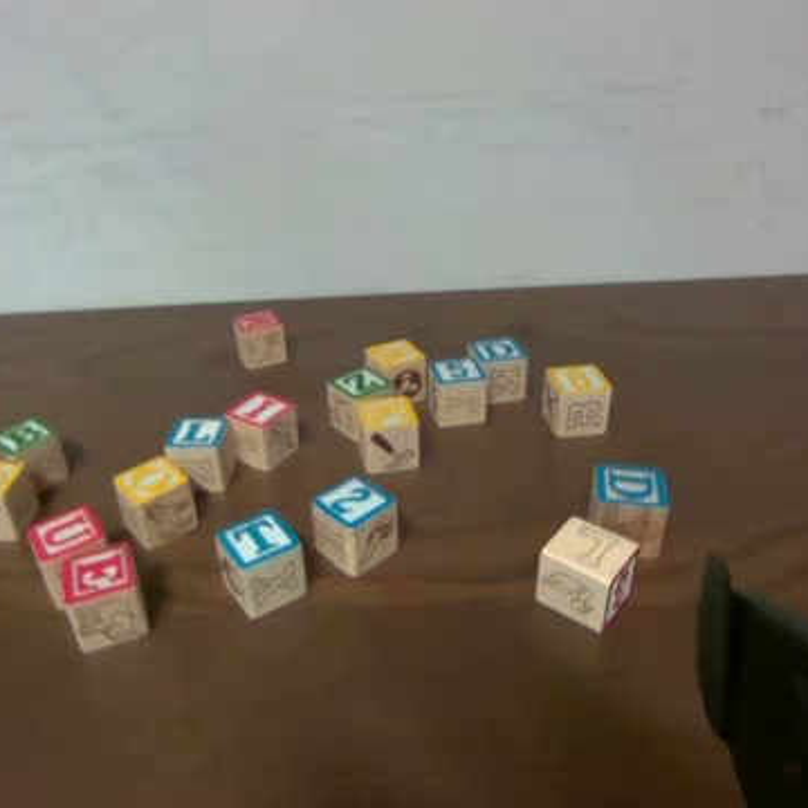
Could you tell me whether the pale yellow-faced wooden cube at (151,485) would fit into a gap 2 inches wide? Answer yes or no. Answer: Yes
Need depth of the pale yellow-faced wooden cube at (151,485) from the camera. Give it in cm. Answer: 36.1 centimetres
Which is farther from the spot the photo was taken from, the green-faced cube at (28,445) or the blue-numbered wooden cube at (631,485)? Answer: The green-faced cube
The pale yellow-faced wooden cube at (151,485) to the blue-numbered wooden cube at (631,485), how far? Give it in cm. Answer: 22.9 centimetres
